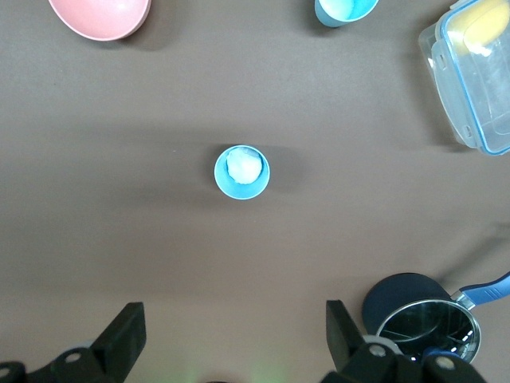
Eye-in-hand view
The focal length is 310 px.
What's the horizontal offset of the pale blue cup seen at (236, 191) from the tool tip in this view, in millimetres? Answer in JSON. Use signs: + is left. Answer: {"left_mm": 18}
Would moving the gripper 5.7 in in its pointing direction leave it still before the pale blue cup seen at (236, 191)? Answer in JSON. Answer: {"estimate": true}
